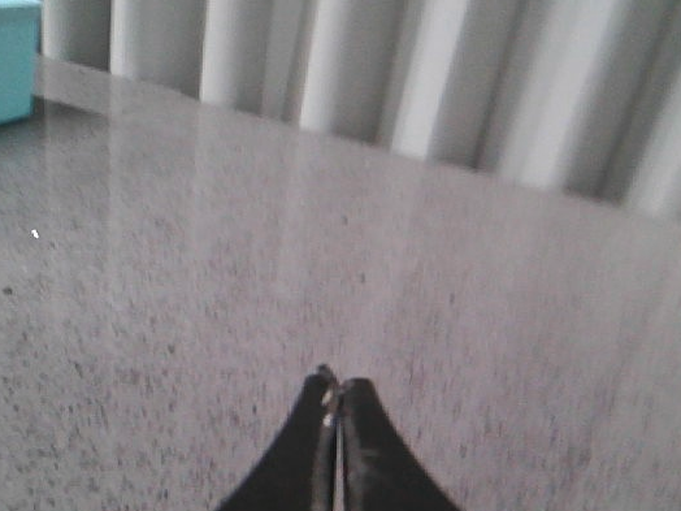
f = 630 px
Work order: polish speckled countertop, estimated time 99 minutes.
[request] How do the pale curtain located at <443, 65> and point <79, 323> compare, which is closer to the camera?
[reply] Point <79, 323>
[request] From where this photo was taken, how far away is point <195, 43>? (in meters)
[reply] 0.715 meters
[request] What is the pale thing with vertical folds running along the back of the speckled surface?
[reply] It looks like a curtain or a similar pleated backdrop.
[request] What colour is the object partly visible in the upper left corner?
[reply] Teal or turquoise
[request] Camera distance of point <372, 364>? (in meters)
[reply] 0.337 meters
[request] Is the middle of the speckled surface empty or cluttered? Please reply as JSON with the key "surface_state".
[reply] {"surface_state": "empty"}
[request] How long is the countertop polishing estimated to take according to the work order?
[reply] 99 minutes
